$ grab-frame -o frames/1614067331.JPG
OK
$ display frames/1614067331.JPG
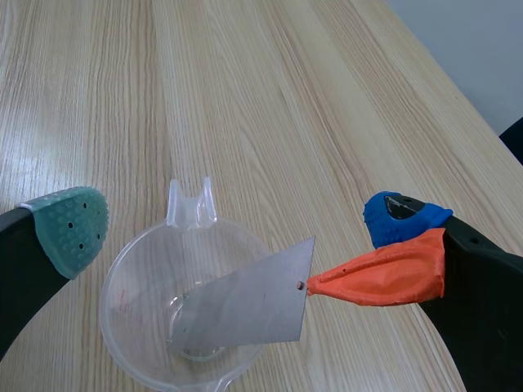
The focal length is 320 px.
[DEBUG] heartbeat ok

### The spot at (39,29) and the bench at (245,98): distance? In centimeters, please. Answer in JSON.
{"result_cm": 28.7}

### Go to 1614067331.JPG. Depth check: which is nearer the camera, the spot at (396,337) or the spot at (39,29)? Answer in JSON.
{"result": "spot at (396,337)"}

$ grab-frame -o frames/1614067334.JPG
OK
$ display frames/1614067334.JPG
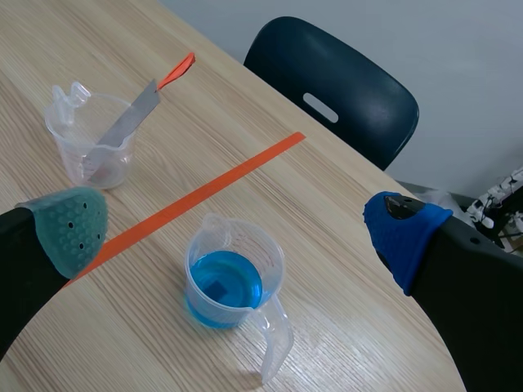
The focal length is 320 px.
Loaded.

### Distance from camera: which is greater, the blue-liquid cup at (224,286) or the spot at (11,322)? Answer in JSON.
{"result": "blue-liquid cup at (224,286)"}

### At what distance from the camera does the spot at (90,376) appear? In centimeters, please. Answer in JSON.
{"result_cm": 27.9}

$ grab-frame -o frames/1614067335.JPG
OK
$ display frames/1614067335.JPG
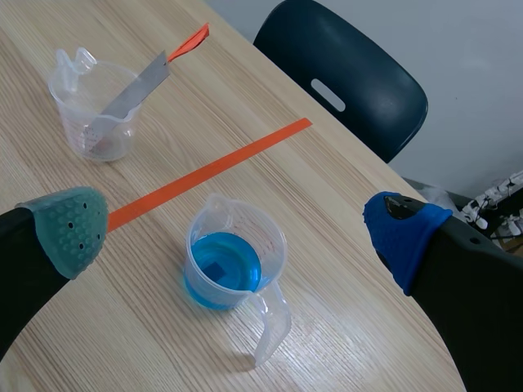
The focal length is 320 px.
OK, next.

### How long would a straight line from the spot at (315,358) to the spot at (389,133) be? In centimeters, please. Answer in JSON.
{"result_cm": 49.8}

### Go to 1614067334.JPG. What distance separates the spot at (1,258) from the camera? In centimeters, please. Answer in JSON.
{"result_cm": 7.4}

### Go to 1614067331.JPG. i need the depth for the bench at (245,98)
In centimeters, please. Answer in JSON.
{"result_cm": 38.7}

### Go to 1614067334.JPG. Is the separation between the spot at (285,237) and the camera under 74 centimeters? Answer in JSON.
{"result": true}

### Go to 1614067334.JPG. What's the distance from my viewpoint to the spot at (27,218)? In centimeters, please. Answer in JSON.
{"result_cm": 8.0}

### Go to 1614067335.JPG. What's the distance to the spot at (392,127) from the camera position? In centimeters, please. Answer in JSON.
{"result_cm": 67.3}

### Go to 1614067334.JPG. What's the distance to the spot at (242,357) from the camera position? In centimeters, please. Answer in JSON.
{"result_cm": 32.5}

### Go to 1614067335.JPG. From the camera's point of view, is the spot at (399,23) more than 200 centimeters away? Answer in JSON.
{"result": false}

